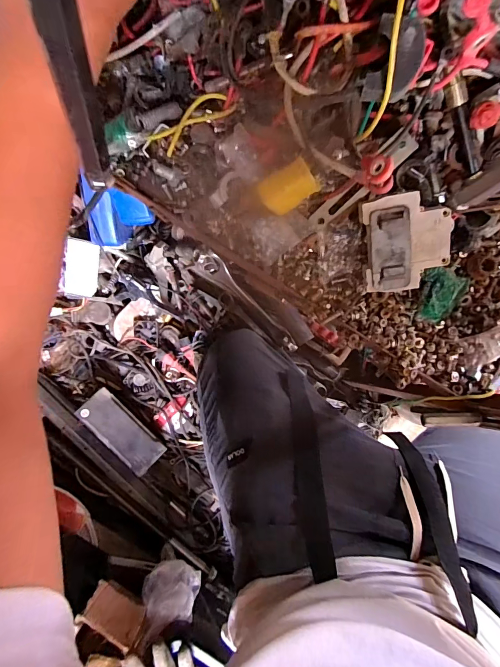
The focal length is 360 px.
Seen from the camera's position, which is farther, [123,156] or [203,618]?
[203,618]

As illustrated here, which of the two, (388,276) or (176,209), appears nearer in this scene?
(388,276)

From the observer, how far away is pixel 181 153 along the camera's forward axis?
32.8 cm

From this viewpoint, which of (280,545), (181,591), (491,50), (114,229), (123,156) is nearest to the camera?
(491,50)

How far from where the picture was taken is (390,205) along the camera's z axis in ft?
0.905

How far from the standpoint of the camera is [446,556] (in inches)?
15.61

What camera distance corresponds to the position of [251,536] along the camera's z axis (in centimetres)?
44.1

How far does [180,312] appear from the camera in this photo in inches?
27.56

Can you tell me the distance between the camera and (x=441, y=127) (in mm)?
289

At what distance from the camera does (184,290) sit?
713 mm

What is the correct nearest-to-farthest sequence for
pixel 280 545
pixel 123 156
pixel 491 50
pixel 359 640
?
pixel 491 50 < pixel 359 640 < pixel 123 156 < pixel 280 545

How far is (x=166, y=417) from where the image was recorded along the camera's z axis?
0.695m

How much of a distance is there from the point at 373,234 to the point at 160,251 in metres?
0.457

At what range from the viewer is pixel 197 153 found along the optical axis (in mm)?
330

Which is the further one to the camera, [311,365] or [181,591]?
[311,365]

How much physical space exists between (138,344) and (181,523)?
35.3 centimetres

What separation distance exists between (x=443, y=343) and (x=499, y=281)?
0.262 ft

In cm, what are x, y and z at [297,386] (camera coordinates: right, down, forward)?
(6.9, 7.7, 52.2)

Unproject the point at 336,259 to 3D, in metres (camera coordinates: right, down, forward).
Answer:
(0.076, -0.065, 0.318)

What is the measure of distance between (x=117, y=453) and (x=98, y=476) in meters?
0.087

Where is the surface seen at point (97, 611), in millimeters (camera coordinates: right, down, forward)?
(-202, 367, 477)

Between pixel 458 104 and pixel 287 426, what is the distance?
37.3cm

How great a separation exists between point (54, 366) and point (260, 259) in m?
0.593
